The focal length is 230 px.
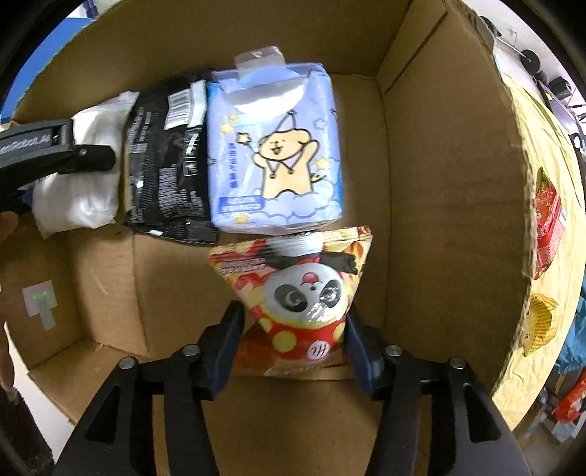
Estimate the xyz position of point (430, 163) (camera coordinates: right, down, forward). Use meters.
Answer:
(0.067, -0.041, 0.088)

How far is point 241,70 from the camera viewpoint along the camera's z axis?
0.096 meters

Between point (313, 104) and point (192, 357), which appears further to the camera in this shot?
point (313, 104)

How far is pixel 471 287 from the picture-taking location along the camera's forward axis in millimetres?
65

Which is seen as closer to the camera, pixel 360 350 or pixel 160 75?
pixel 360 350

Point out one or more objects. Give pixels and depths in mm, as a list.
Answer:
- cardboard box (421, 190): 100 mm
- blue tissue pack (278, 153): 108 mm
- panda snack bag (297, 289): 100 mm
- black packet (165, 161): 124 mm

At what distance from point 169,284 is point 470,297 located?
7.37 inches

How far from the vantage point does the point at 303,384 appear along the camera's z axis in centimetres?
15.3

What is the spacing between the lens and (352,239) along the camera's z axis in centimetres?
11.5

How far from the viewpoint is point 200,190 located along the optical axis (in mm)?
131

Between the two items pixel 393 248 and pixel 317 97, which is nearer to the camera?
pixel 317 97

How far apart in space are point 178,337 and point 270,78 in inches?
7.71

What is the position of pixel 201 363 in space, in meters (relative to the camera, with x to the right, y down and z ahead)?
(-0.032, 0.041, 0.069)

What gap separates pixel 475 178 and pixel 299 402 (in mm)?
166

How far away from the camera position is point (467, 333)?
63 millimetres

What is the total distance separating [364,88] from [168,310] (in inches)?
8.97

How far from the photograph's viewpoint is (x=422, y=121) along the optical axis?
3.40 inches

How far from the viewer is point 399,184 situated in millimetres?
124
